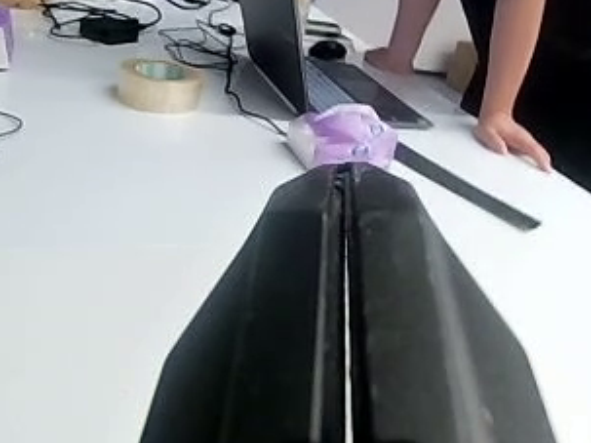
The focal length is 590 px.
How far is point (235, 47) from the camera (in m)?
1.163
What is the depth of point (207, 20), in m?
1.282
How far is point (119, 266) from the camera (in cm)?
48.6
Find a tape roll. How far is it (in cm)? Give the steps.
Pixel: (153, 84)
Opposite edges: (120, 83), (202, 91)
Size in pixels = sqrt((202 - 120)^2 + (91 - 83)^2) = 82 px
True size ≈ 10.6 cm
Depth = focal length * true size / size in pixels = 590 * 10.6 / 82 = 76.3 cm
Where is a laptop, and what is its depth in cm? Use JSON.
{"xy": [270, 30], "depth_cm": 93.9}
